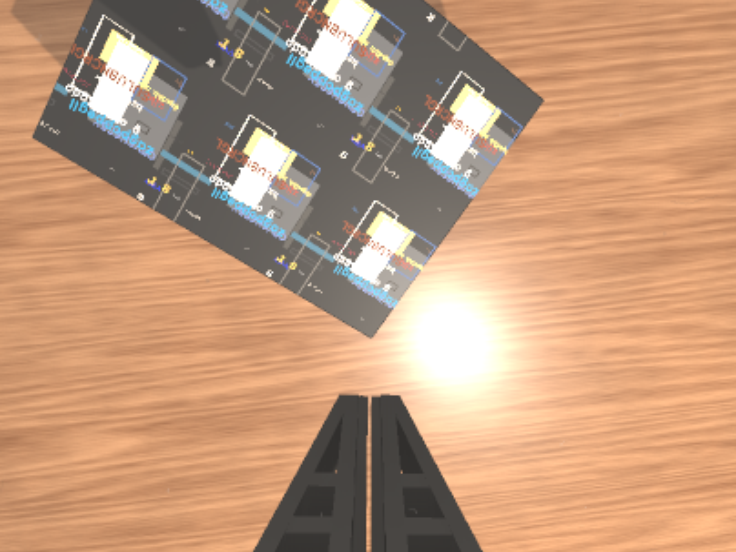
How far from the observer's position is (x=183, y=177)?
199 millimetres

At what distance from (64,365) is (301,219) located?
0.767 ft

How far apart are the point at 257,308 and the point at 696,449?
1.248ft

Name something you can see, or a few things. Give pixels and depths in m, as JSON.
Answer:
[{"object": "box", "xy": [286, 113], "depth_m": 0.195}]

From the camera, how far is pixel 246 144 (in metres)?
0.197

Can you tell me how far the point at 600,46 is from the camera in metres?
0.290

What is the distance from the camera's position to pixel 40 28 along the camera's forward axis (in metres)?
0.265

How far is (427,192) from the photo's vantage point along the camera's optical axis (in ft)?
0.685

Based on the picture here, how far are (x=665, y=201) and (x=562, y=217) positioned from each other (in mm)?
73

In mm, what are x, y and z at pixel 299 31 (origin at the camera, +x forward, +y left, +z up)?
(187, 27, 96)

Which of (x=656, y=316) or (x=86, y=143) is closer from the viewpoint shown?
(x=86, y=143)

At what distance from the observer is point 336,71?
192 mm

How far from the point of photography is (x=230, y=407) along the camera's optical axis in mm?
341

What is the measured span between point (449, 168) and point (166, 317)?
221mm

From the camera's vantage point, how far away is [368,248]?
21.4 centimetres

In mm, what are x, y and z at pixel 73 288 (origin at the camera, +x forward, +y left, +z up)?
(307, 197, -9)
